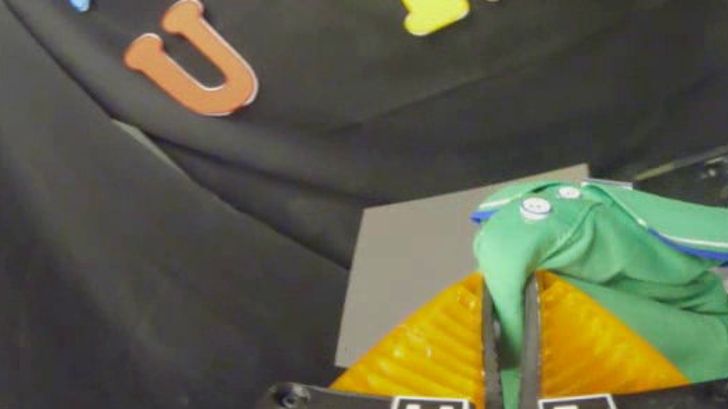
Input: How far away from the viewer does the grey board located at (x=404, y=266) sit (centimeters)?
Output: The camera is 63.5 centimeters from the grey board located at (x=404, y=266).
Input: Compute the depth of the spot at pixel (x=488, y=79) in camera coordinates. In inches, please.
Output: That's 31.0 inches.
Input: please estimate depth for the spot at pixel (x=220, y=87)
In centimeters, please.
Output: 90.2 centimeters from the camera.
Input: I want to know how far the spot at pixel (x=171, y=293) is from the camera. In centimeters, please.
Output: Close to 107.7 centimeters.
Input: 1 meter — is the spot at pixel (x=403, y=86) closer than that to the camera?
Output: Yes.
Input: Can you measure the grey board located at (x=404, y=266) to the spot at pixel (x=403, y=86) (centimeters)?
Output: I'd say 41.2 centimeters.
